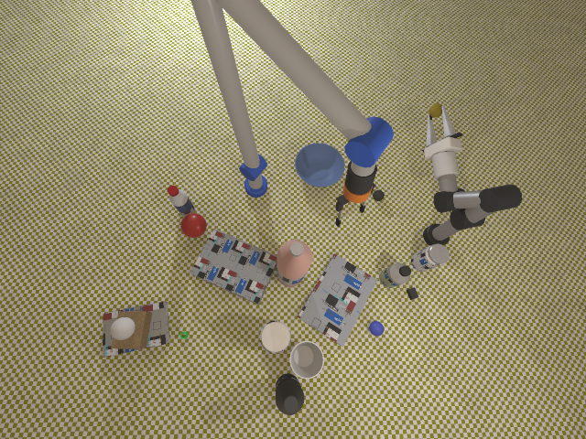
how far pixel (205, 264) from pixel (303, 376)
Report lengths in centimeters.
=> About 41.4 cm
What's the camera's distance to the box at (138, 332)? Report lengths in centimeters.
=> About 79.2 cm
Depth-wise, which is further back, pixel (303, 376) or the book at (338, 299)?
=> The book at (338, 299)
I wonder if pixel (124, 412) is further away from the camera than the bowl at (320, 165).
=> No
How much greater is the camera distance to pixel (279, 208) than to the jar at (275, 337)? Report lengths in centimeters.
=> About 28.0 cm
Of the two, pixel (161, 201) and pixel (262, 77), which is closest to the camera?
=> Pixel (161, 201)
